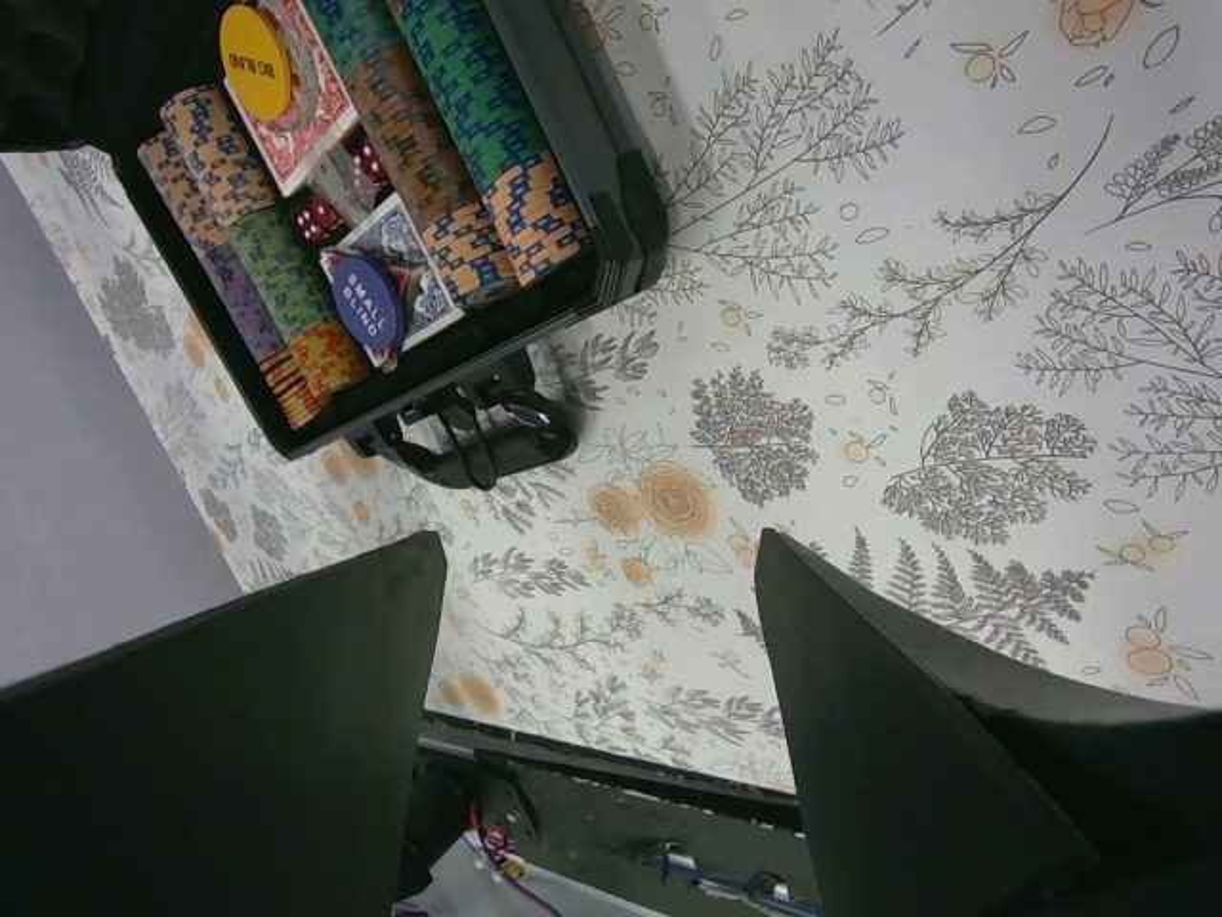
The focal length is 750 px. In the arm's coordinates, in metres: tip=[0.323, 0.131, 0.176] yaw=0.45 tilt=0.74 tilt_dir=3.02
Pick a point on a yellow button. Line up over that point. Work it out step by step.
Yellow button: pixel (252, 46)
Where the gripper would land: (881, 328)
Error right in the picture ≈ -0.288 m
Error up in the picture ≈ 0.088 m
Picture right, in the arm's axes = (cos(yaw), sin(yaw)) = (cos(0.45), sin(0.45)) = (0.900, 0.435)
Picture up, in the arm's axes = (-sin(yaw), cos(yaw)) = (-0.435, 0.900)
Move = error right × picture right + error up × picture up = -0.288 × (0.900, 0.435) + 0.088 × (-0.435, 0.900) = (-0.297, -0.046) m
Target = tip + move = (0.323, 0.131) + (-0.297, -0.046) = (0.026, 0.085) m
Distance to move = √((-0.297)² + (-0.046)²) = 0.301 m
Lined up to begin with (within 0.02 m)? 0.301 ≥ 0.02, so no
